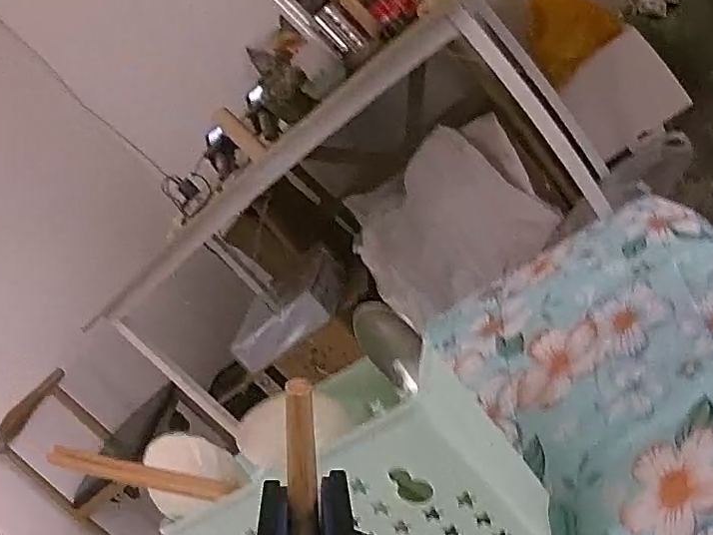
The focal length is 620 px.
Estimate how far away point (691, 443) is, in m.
0.270
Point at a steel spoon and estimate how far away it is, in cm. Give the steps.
Pixel: (385, 338)
Edges: (355, 307), (419, 373)
Span in pixels = √((419 − 355)² + (373 − 307)²) = 92 px
Physical span ≈ 4.5 cm
Depth = focal length × physical span / span in pixels = 620 × 4.5 / 92 = 30.3 cm
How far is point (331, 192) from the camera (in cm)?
244.5
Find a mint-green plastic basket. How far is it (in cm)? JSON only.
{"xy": [434, 487], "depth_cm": 27.1}
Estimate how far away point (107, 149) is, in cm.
266.3
